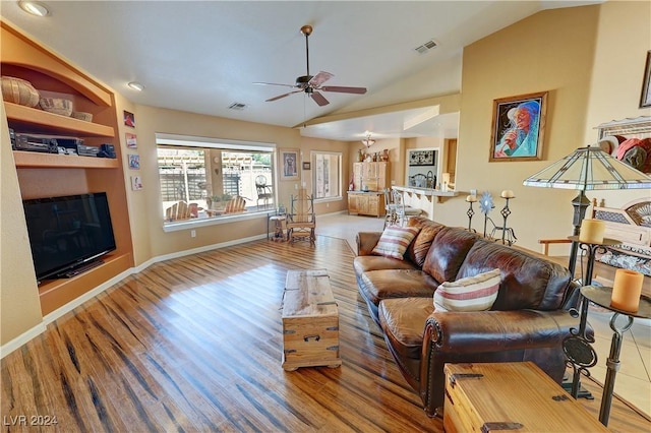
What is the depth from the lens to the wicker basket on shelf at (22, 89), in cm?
250.2
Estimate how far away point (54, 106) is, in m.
2.95
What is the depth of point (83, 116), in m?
3.36
